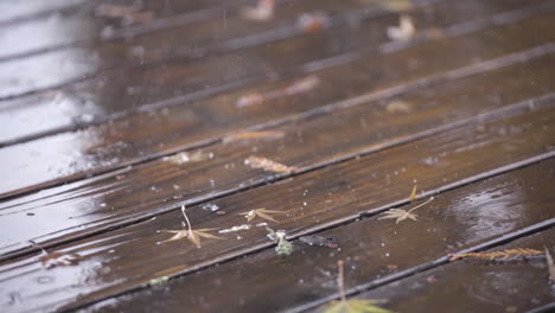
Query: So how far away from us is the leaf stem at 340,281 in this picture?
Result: Around 831 mm.
